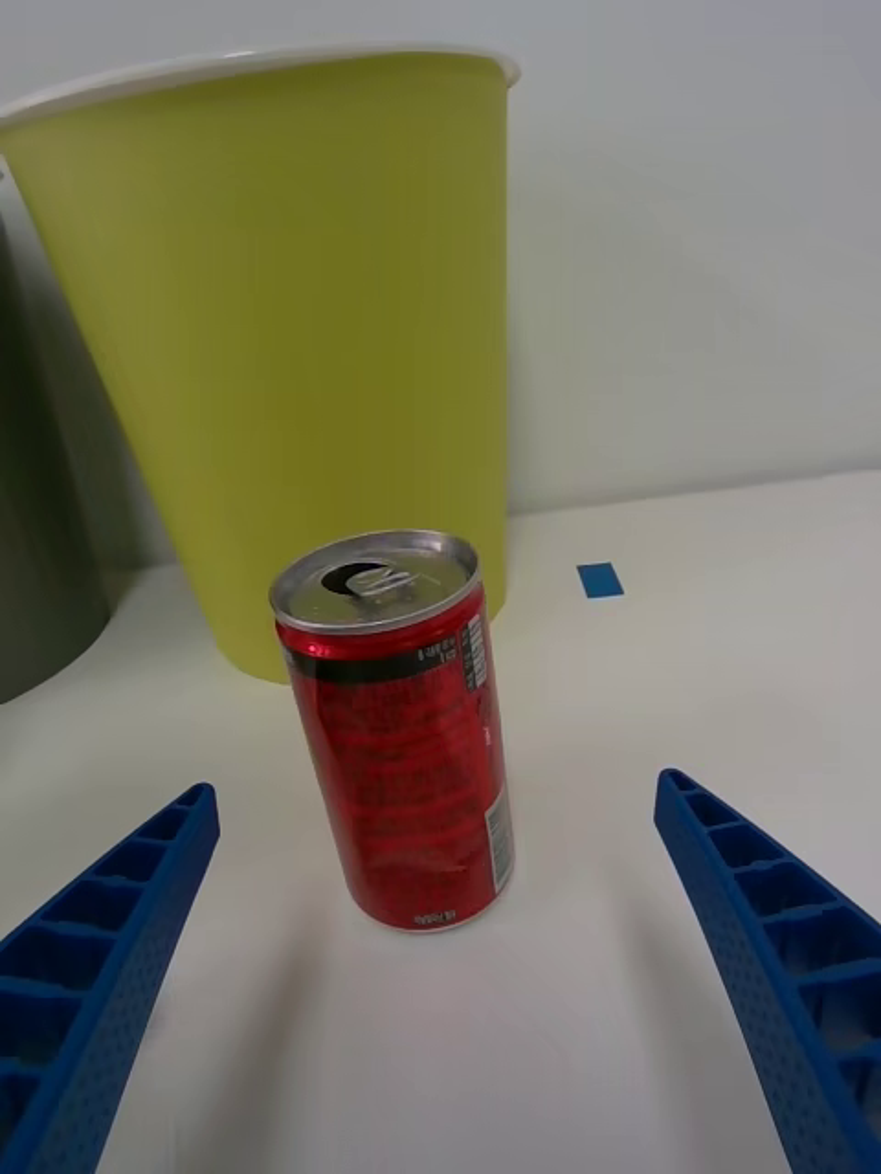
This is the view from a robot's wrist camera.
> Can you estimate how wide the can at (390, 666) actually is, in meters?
0.049 m.
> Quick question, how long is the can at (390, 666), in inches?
4.4 in.
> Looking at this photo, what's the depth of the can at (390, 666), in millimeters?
158 mm.
